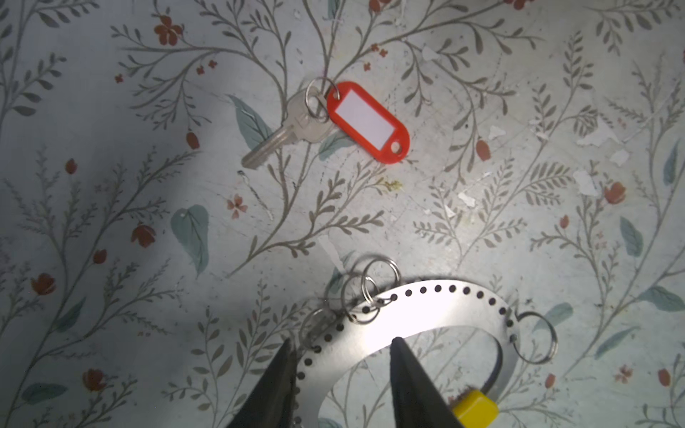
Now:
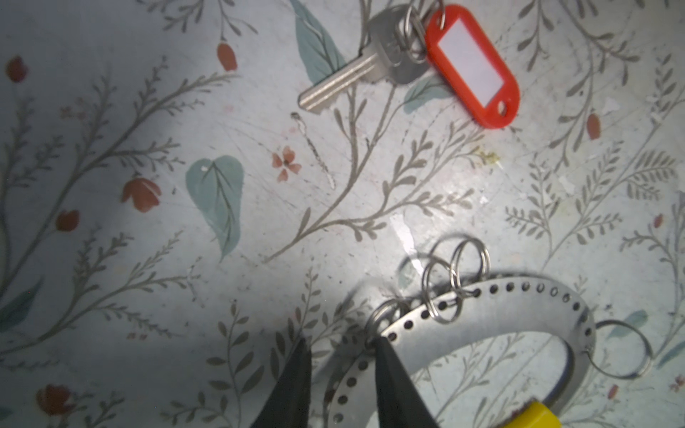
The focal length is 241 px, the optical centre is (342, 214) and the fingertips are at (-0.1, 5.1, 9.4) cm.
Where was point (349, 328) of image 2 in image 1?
[294, 325]
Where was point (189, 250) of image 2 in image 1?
[175, 272]
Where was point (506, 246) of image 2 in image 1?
[418, 253]
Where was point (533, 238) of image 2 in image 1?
[442, 245]
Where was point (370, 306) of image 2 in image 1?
[309, 307]
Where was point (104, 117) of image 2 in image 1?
[120, 188]
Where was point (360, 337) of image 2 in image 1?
[303, 333]
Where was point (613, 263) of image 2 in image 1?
[525, 262]
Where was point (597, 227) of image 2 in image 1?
[503, 232]
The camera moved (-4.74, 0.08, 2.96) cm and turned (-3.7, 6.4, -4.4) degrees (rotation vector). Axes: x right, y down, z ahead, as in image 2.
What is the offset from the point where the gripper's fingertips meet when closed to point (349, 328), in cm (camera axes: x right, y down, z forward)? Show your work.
Match in image 1: (294, 325)
Lens distortion: small
Without the rotation = (294, 325) rotated by (3.7, -6.4, 4.4) degrees = (259, 305)
Parallax in x = 259 - 349 = -90 px
Pixels from centre = 259 - 342 = -83 px
Depth = (focal length * move right - pixels from centre * move ahead) / parallax = (241 * (-4.74) - (-83) * 2.96) / (-90) = (-1142.34 - (-245.68)) / (-90) = -896.66 / (-90) = 10.0 cm
Right of the camera: about 0.3 cm
Down from the camera: about 4.4 cm
From the fingertips = (right, down, depth) - fingertips = (0.3, 4.4, 10.0) - (-0.1, 5.1, 9.4) = (0.4, -0.7, 0.6) cm
Between the fingers? maybe
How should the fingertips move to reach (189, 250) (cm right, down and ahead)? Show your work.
Match in image 1: (175, 272)
Lens distortion: small
Without the rotation = (175, 272) rotated by (3.7, -6.4, 4.4) degrees = (130, 245)
Parallax in x = 130 - 189 = -59 px
Pixels from centre = 130 - 342 = -212 px
Depth = (focal length * move right - pixels from centre * move ahead) / parallax = (241 * (-4.74) - (-212) * 2.96) / (-59) = (-1142.34 - (-627.52)) / (-59) = -514.82 / (-59) = 8.7 cm
Right of the camera = (x - centre x) * depth / focal length = (189 - 342) * 8.7 / 241 = -5.5 cm
Down from the camera = (y - centre y) * depth / focal length = (250 - 214) * 8.7 / 241 = 1.3 cm
From the fingertips = (right, down, depth) - fingertips = (-5.5, 1.3, 8.7) - (-0.1, 5.1, 9.4) = (-5.4, -3.8, -0.7) cm
Between the fingers? no
